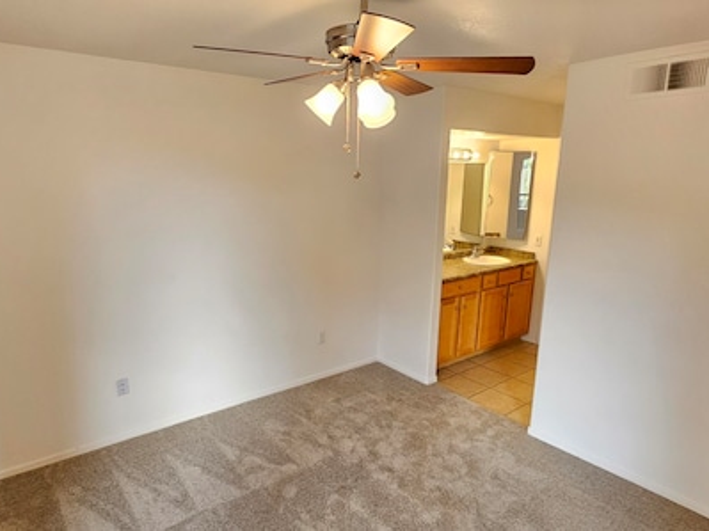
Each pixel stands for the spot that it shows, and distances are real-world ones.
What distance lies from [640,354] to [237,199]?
8.57ft

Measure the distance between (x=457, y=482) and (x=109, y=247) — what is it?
2448 mm

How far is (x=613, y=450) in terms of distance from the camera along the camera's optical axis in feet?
9.50

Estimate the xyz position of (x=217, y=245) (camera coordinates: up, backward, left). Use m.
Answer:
(0.13, -3.13, 0.95)

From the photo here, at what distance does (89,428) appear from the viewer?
276 centimetres

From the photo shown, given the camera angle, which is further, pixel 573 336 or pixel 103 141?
pixel 573 336

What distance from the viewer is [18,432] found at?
8.24ft

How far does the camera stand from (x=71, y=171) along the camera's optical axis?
8.10 feet

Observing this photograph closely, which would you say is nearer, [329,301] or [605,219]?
[605,219]

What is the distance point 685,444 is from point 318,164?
111 inches

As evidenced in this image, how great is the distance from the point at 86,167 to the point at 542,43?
8.18 ft

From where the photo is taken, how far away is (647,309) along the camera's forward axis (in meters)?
2.68

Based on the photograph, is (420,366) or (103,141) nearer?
(103,141)

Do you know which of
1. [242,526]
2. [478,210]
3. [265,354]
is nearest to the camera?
[242,526]

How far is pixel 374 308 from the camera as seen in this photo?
4.25m

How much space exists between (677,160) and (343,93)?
179cm

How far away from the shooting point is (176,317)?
3.02 m

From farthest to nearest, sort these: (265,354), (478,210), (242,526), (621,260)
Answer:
(478,210) > (265,354) > (621,260) > (242,526)

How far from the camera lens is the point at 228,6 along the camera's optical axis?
5.84 feet

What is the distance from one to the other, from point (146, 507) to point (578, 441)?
8.51 feet

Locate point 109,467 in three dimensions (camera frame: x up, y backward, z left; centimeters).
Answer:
(-120, -263, 146)

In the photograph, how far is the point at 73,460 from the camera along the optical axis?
105 inches

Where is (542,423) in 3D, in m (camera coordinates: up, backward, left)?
(-1.05, -3.22, -1.24)
